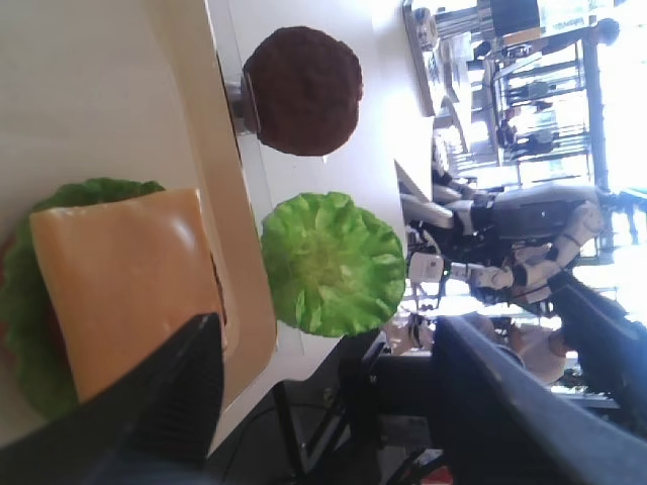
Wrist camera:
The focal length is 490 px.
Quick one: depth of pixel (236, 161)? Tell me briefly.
About 31.7 centimeters.
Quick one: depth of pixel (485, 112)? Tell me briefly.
255.4 centimeters, roughly.
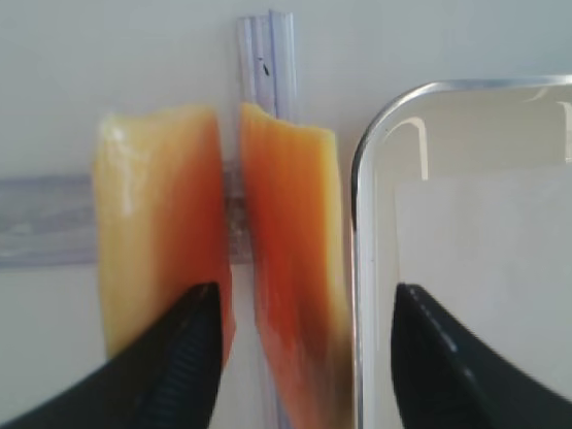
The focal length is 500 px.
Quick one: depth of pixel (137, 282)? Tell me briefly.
About 9.4 centimeters.
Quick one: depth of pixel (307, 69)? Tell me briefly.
17.4 centimeters, roughly.
